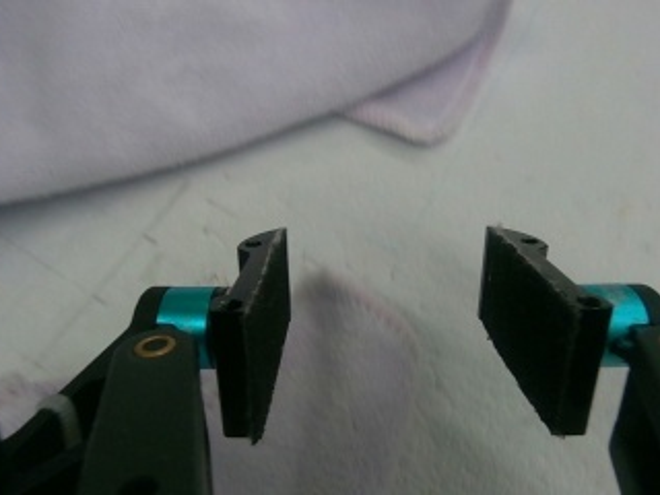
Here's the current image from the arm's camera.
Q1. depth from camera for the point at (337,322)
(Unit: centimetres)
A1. Around 12.8 centimetres.

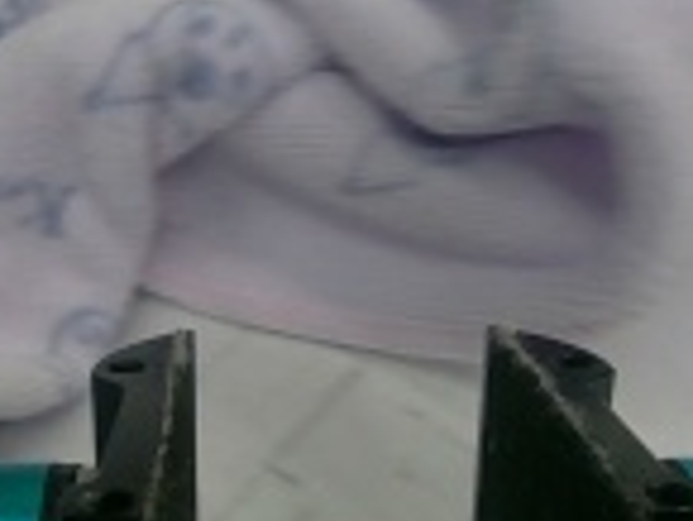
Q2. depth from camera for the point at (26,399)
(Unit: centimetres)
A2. Around 15.9 centimetres.

